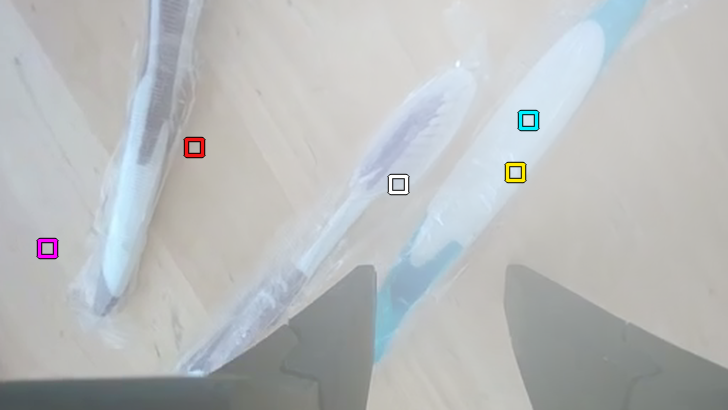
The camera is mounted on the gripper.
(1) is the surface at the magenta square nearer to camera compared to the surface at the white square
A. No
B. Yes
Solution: A.
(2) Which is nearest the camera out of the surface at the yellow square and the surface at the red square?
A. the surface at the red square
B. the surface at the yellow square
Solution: B.
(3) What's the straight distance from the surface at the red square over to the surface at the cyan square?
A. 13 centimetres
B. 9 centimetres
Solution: B.
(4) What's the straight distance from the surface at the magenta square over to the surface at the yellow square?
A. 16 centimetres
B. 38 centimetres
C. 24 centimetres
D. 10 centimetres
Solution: A.
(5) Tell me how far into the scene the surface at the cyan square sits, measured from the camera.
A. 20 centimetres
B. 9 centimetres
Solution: B.
